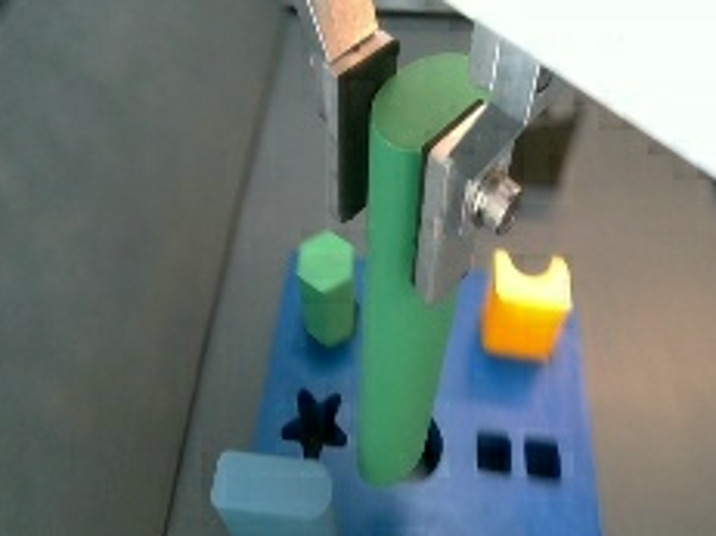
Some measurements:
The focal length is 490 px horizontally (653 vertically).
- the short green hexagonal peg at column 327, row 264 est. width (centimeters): 3.4
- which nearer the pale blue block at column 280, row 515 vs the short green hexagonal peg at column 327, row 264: pale blue block
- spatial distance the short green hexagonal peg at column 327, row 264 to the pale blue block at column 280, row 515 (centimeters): 15.3
